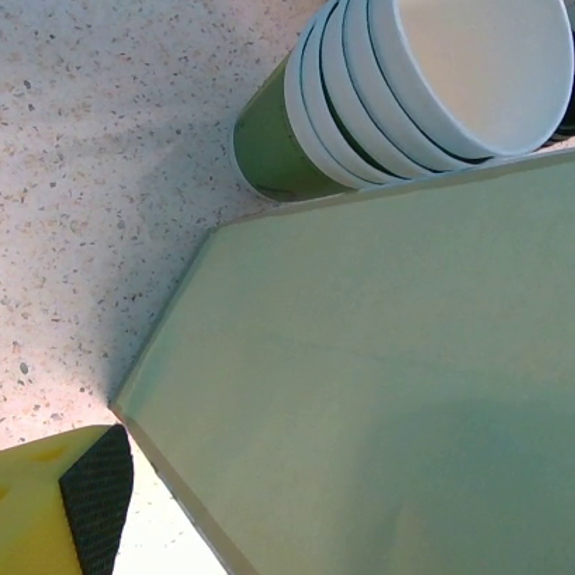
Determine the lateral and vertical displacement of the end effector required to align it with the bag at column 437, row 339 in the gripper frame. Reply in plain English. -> The end effector points straight at the bag at column 437, row 339 after shifting 2.6 cm to the right and 1.0 cm up.
